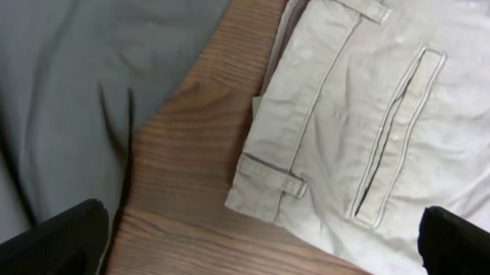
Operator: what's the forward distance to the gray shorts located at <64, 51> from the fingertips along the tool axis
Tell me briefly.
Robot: 17.5 cm more.
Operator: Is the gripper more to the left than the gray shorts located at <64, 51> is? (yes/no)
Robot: No
